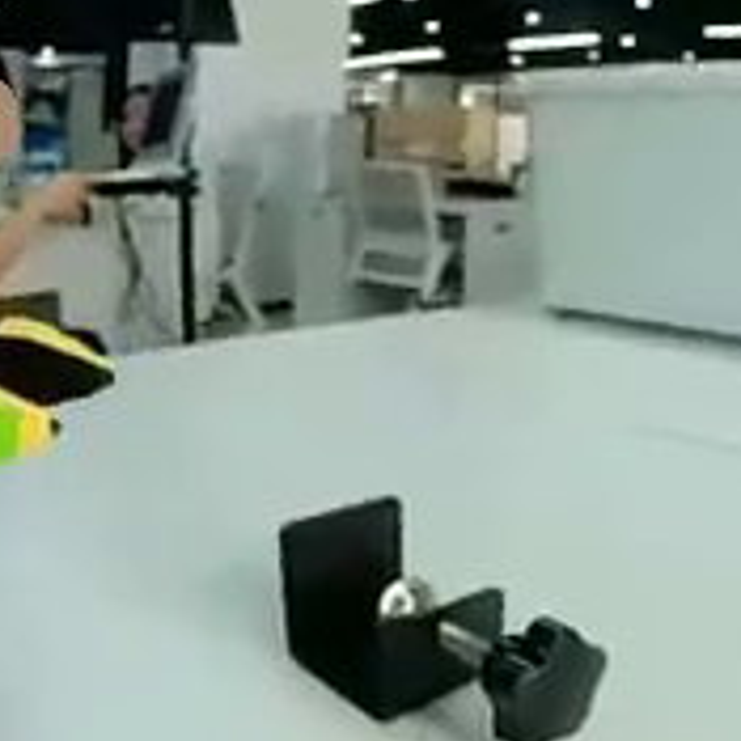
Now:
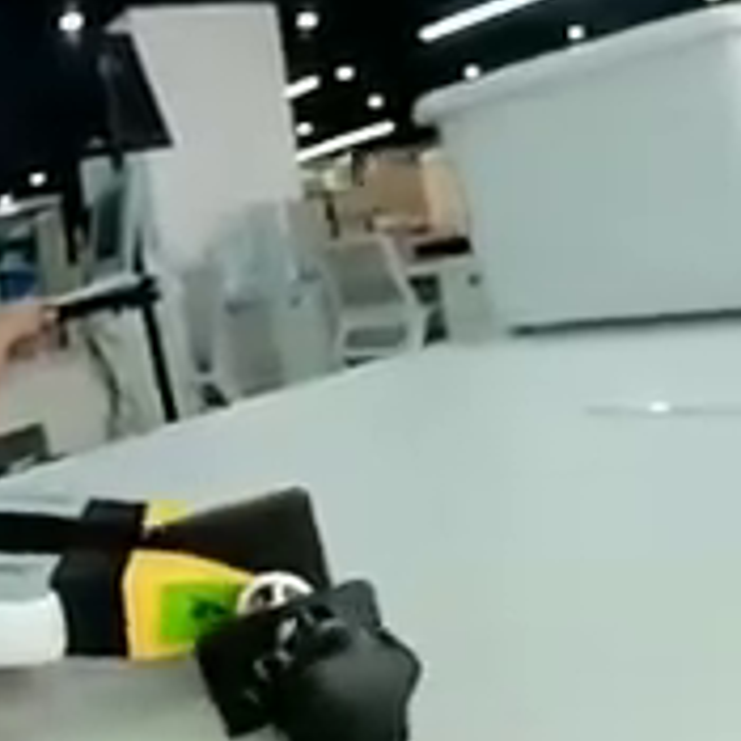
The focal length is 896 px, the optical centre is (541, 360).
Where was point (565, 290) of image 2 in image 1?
[613, 286]
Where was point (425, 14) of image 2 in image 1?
out of view
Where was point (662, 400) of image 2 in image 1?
[705, 428]
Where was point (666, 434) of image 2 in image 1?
[711, 466]
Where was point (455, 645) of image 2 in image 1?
hidden
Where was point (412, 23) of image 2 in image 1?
out of view
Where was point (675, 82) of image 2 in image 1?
out of view
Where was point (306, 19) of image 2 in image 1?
out of view
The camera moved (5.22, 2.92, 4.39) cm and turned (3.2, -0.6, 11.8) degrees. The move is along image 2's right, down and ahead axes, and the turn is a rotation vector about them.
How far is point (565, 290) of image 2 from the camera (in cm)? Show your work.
Match in image 1: (613, 286)
Lens distortion: small
Corrected for the turn = (613, 286) rotated by (-3.2, 0.6, -11.8) degrees = (611, 322)
Shift in x = 611 - 565 = 46 px
Pixels from centre = 611 - 541 = 70 px
Depth = (focal length · move right - pixels from centre · move ahead) / shift = (896 · 5.22 - 70 · 4.39) / 46 = (4677.12 - 307.3) / 46 = 4369.82 / 46 = 95.0 cm
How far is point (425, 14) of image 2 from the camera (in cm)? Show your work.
Match in image 1: out of view, so can't triangulate
Estimated depth ≈ 512.6 cm
